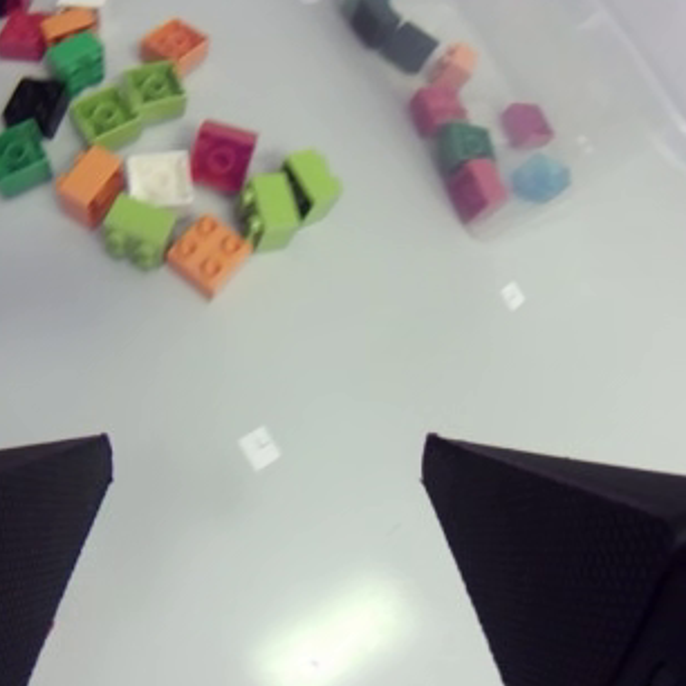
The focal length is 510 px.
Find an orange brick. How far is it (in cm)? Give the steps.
Location: (211, 249)
Endpoints: (187, 277), (230, 229)
Size in pixels = sqrt((230 - 187)^2 + (277 - 229)^2) = 64 px
Physical size ≈ 3.4 cm
Distance = focal length * physical size / size in pixels = 510 * 3.4 / 64 = 27.1 cm
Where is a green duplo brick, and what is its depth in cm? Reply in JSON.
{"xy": [16, 160], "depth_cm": 24.1}
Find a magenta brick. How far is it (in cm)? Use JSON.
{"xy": [436, 106], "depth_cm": 30.2}
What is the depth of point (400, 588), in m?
0.247
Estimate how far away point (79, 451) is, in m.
0.091
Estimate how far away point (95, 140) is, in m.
0.253
